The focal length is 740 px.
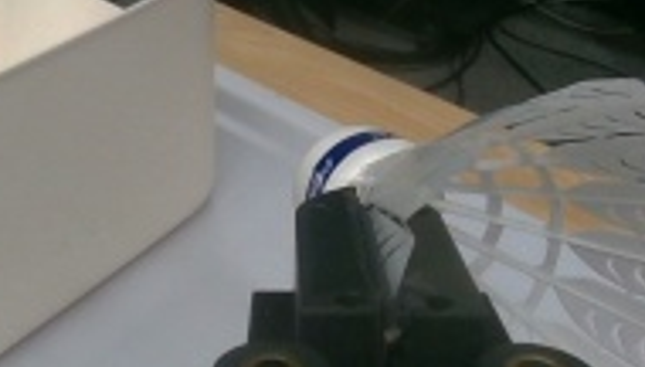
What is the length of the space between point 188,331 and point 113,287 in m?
0.05

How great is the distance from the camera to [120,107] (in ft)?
1.03

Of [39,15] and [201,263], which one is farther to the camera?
[39,15]

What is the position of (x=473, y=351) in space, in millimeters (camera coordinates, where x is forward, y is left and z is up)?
(79, -16, -18)

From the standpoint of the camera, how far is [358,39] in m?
1.80

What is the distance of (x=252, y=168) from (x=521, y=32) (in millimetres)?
1609

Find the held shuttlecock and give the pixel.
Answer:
[602,222]

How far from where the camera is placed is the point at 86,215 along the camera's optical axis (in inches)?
12.91

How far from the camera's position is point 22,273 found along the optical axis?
31.1 centimetres

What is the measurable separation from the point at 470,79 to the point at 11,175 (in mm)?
1556

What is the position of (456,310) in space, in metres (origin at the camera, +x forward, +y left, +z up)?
(0.080, -0.014, -0.014)

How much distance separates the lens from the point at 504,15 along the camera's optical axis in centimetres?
196.6

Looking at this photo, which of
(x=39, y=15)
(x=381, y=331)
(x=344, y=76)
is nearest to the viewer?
(x=381, y=331)

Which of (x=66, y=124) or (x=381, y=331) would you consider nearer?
(x=381, y=331)

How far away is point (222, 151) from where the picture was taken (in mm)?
464

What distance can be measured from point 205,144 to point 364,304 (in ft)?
1.02

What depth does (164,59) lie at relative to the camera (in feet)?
1.06

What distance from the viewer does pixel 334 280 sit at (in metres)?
0.09
